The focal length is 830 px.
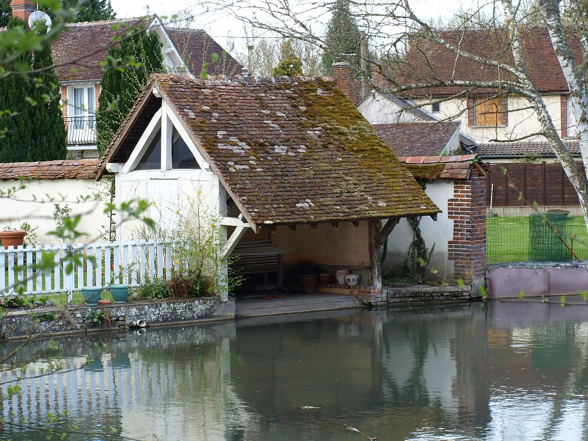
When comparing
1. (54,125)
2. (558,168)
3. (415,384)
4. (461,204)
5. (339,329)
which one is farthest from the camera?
(558,168)

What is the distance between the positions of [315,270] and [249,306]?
225 cm

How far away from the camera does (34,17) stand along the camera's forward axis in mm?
23528

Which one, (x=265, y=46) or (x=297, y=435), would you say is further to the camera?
(x=265, y=46)

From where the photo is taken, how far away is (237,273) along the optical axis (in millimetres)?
17037

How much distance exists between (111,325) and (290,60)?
17.6 metres

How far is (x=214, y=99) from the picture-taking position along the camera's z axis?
1605cm

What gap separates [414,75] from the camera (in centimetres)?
2233

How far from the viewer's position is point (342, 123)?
1729 centimetres

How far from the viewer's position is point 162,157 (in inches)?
605

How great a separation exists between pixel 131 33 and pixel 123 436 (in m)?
3.26

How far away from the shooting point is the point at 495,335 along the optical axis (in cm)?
1300

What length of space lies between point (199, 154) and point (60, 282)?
10.6 feet

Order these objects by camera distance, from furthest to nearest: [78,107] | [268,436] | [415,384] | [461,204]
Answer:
[461,204]
[415,384]
[268,436]
[78,107]

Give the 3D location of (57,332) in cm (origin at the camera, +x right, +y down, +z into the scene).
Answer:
(-374, 177, 1315)

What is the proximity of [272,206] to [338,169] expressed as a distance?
226 cm

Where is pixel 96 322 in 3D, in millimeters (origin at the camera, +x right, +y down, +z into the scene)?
(-3231, 1663, 13613)

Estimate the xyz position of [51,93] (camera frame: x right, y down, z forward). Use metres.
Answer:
(-1.49, -0.79, 5.11)

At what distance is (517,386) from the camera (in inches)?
385

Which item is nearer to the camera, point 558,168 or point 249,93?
point 249,93

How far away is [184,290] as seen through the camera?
47.7ft

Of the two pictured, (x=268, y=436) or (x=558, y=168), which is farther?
(x=558, y=168)

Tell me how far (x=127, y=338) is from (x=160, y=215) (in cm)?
298
